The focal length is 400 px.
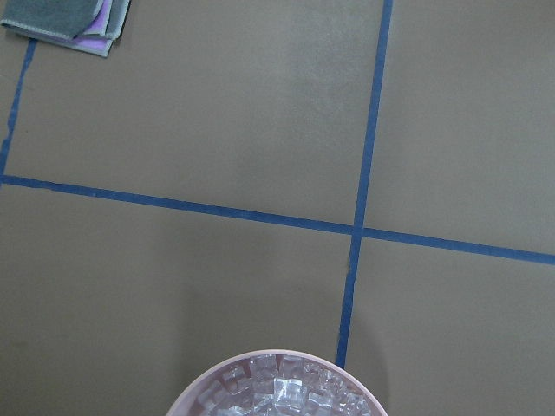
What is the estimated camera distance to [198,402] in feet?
1.17

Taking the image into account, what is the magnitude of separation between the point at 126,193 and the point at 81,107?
115 mm

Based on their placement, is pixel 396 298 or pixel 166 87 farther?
pixel 166 87

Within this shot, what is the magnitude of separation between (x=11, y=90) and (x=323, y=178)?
0.37 metres

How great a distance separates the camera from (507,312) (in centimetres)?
40.6

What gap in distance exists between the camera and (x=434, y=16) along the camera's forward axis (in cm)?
45.1

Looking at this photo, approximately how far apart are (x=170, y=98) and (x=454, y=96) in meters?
0.31

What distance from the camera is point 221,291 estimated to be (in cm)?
42.1

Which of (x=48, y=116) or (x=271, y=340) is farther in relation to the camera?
(x=48, y=116)

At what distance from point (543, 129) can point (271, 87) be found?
29.6cm

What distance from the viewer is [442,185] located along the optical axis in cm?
42.5

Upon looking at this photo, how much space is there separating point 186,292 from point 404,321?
0.23 m

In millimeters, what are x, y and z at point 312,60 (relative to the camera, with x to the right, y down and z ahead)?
(38, -165, 450)

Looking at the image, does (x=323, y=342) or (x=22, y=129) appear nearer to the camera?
(x=323, y=342)

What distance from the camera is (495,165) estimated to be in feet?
1.40

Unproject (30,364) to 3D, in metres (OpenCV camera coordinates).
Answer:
(-0.261, 0.166, 0.420)

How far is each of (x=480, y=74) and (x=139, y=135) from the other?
383 mm

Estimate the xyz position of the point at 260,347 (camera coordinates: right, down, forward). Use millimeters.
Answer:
(-19, 145, 411)

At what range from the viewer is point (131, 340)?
419 millimetres

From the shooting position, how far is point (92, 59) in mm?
462

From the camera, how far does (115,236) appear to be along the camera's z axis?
1.423 feet
